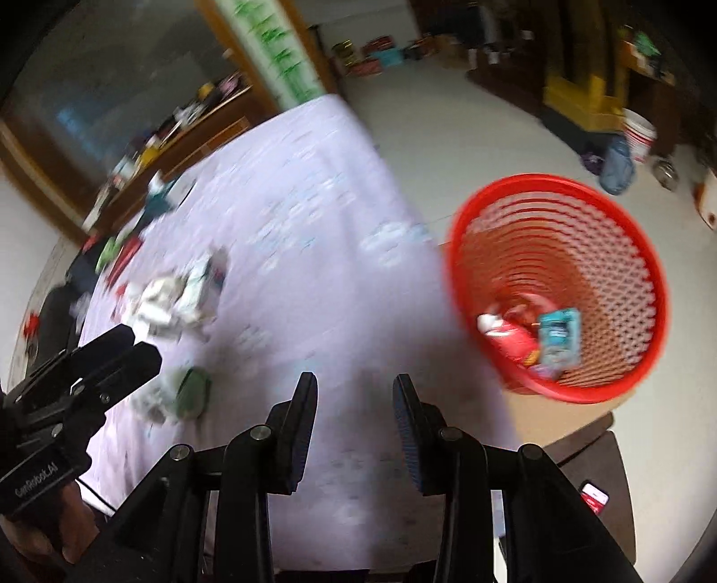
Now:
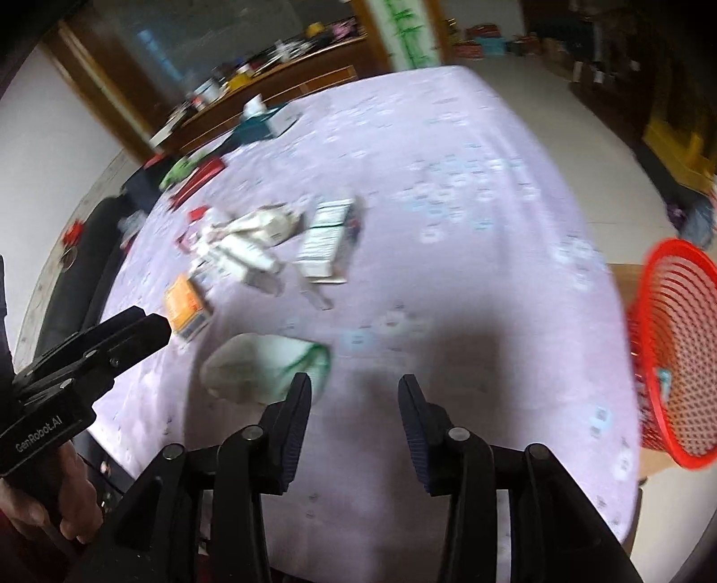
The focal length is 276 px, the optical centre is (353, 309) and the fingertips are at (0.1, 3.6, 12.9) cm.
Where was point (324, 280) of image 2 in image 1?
[200, 321]
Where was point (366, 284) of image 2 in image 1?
[227, 317]
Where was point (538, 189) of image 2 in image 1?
[356, 193]
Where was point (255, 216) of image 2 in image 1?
[154, 284]
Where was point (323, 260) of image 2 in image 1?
[193, 305]
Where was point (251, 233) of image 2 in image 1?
[158, 298]
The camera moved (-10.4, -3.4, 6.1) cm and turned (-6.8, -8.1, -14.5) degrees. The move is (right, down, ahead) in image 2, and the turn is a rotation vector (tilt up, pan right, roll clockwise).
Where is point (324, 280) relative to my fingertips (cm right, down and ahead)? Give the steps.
In image 1: (200, 321)
Lens distortion: too large to triangulate
Depth ≈ 24.1 cm
Right of the camera = (x - centre x) × depth / focal length = (324 - 353) × 24.1 / 276 = -2.5 cm
Down from the camera = (y - centre y) × depth / focal length = (280 - 309) × 24.1 / 276 = -2.5 cm
From the fingertips = (right, down, depth) - fingertips = (-2.5, -2.5, 24.1) - (0.1, 3.6, 12.9) = (-2.6, -6.1, 11.2) cm
Would the fingertips close on that exact spot? no
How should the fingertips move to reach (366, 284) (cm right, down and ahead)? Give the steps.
In image 1: (227, 317)
Lens distortion: too large to triangulate
Depth ≈ 24.0 cm
Right of the camera = (x - centre x) × depth / focal length = (366 - 353) × 24.0 / 276 = 1.1 cm
Down from the camera = (y - centre y) × depth / focal length = (284 - 309) × 24.0 / 276 = -2.2 cm
From the fingertips = (right, down, depth) - fingertips = (1.1, -2.2, 24.0) - (0.1, 3.6, 12.9) = (1.0, -5.8, 11.1) cm
Would the fingertips close on that exact spot? no
